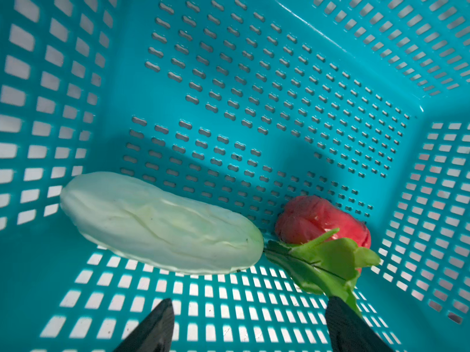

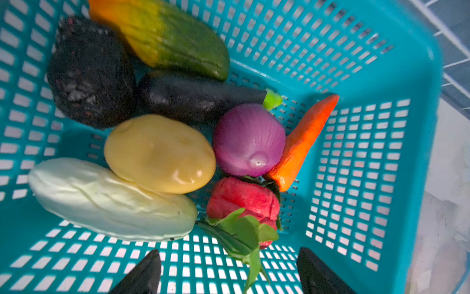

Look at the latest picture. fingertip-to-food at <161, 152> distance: 8 centimeters
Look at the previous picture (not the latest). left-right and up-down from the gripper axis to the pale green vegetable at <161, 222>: Left 5 centimeters; up 2 centimeters
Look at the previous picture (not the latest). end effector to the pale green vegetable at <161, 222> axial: 4 centimeters
